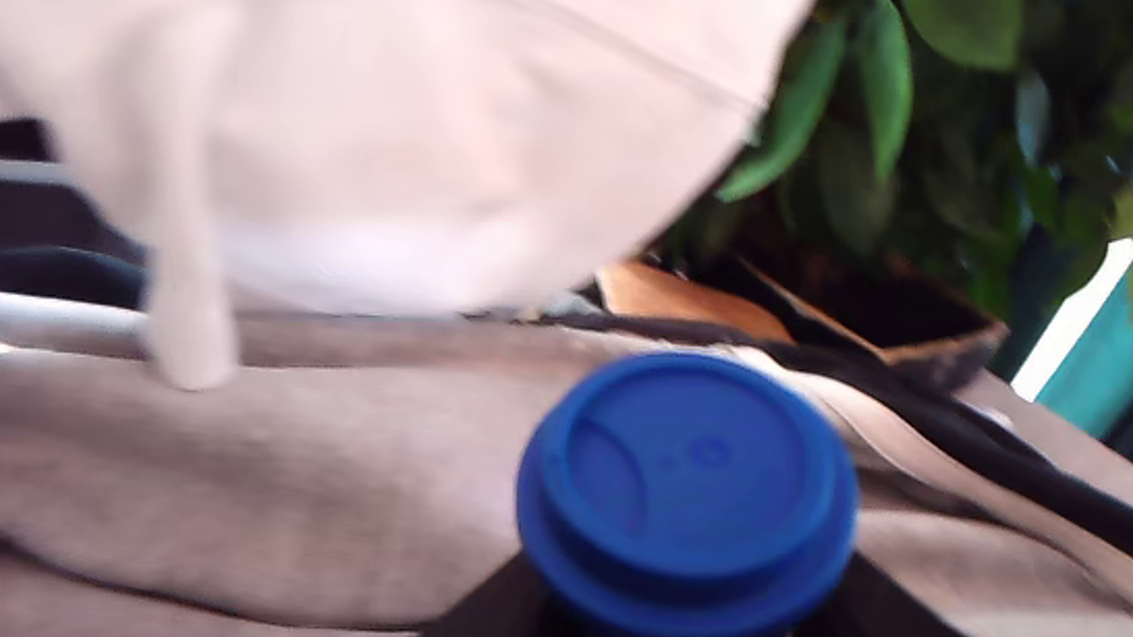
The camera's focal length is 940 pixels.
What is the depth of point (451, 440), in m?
0.277
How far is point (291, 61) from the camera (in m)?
0.228
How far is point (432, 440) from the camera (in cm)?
27.2
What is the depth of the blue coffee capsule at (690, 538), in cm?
9.0
